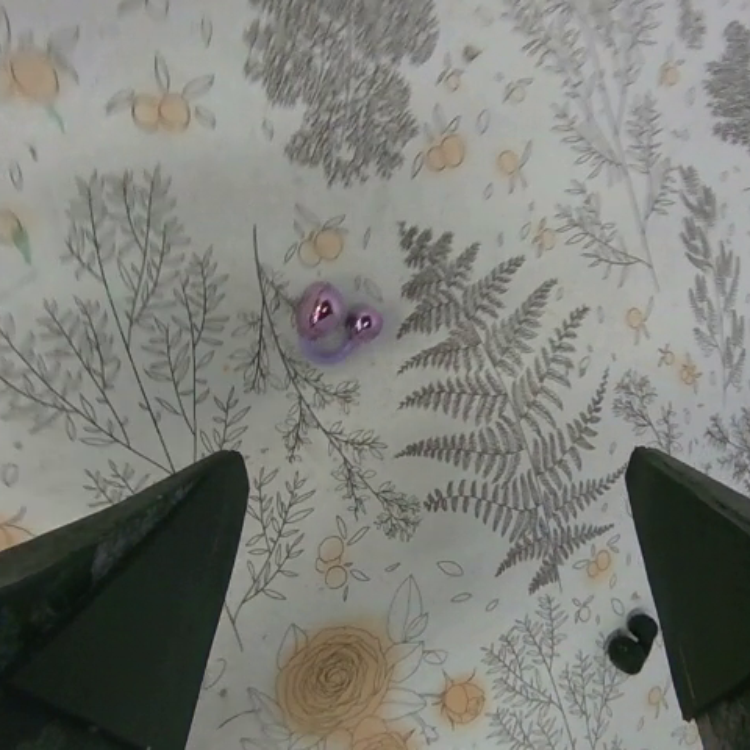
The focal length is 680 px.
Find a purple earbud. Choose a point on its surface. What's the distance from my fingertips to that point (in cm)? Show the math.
Where the fingertips would meet: at (435, 466), depth ≈ 14.9 cm
Purple earbud: at (328, 339), depth ≈ 22.6 cm
Ahead = object depth − fingertip depth = 22.6 − 14.9 = 7.7 cm
Right of the fingertips ≈ -3.6 cm
Down from the fingertips ≈ -3.3 cm
Straight-line distance = √(ahead² + right² + down²) = √(7.7² + (-3.6)² + (-3.3)²) = 9.1 cm
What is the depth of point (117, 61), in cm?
19.6
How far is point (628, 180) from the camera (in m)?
0.29
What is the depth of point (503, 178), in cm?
25.9
